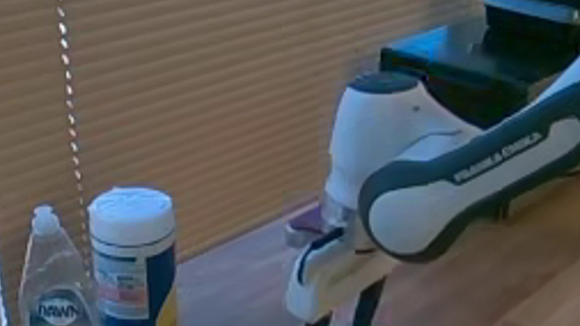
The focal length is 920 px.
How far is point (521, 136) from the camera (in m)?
0.753
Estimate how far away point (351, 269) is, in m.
1.010
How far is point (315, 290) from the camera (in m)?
0.969
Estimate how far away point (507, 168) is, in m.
0.769
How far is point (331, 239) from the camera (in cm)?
97.0
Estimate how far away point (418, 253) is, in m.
0.839
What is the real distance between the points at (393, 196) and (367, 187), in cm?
3.4
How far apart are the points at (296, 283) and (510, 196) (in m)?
0.265
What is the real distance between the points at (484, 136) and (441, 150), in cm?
8.1
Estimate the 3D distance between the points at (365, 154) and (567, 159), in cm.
22.1
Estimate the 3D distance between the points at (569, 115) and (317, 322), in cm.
38.7
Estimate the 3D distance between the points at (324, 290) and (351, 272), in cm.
4.8
